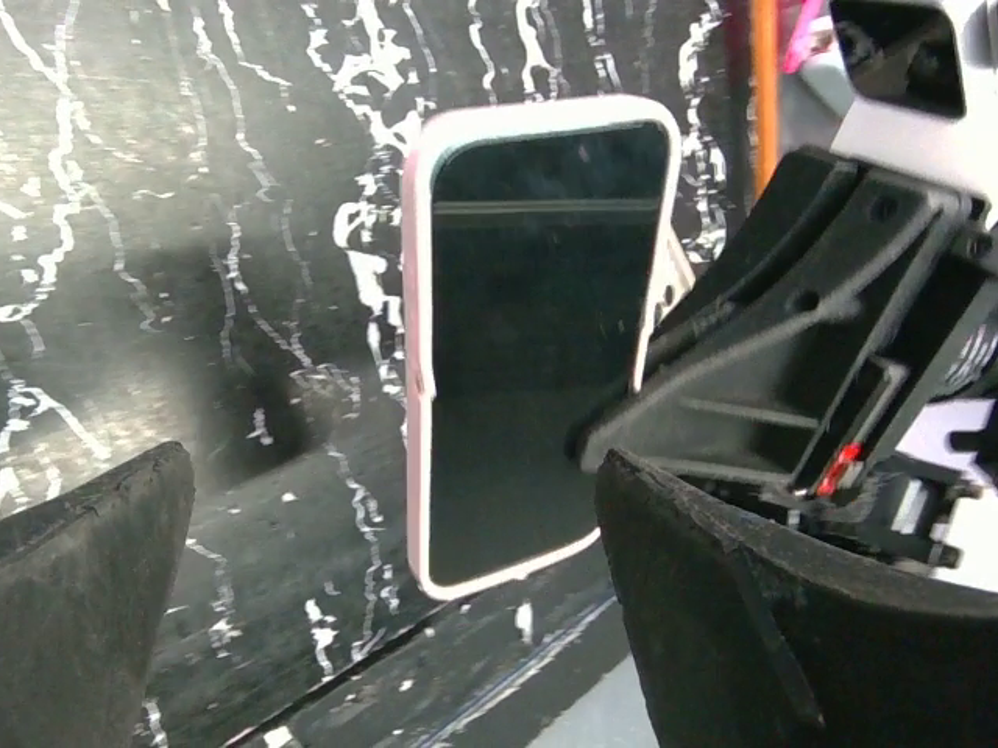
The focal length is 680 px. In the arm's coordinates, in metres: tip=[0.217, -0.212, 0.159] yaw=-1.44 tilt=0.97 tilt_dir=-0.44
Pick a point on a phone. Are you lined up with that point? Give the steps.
Phone: pixel (545, 264)
Going straight down, the gripper lands at: (169, 393)
Offset right in the picture ≈ 0.048 m
Offset up in the picture ≈ 0.044 m
Picture right, in the arm's axes = (cos(yaw), sin(yaw)) = (cos(-1.44), sin(-1.44)) = (0.130, -0.991)
Picture up, in the arm's axes = (-sin(yaw), cos(yaw)) = (0.991, 0.130)
Move = offset right · picture right + offset up · picture up = 0.048 · (0.130, -0.991) + 0.044 · (0.991, 0.130) = (0.050, -0.042) m
New position = tip + move = (0.217, -0.212) + (0.050, -0.042) = (0.267, -0.254) m
Distance to move = √(0.050² + (-0.042)²) = 0.065 m
Lined up (within 0.02 m)? 0.065 ≥ 0.02, so no
